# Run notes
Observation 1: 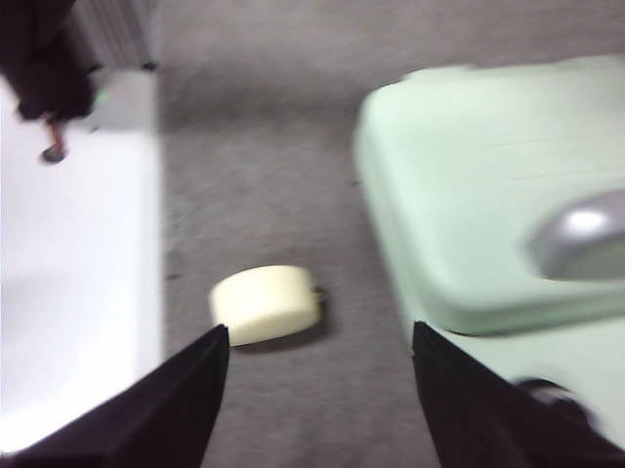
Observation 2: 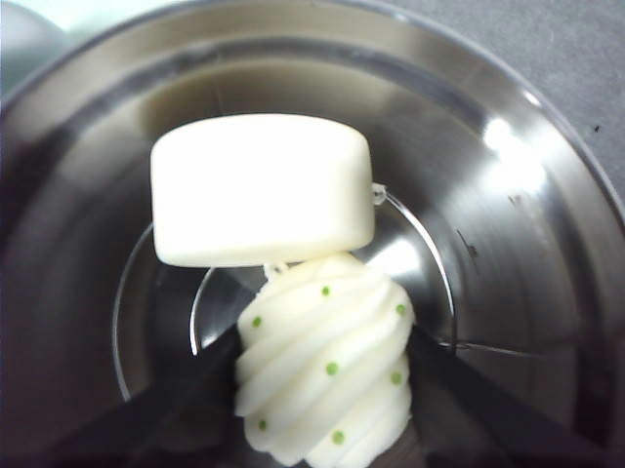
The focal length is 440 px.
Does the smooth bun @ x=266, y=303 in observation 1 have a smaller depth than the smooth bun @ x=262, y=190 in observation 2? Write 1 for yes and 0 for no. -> 0
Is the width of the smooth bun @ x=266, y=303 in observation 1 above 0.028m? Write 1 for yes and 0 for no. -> 1
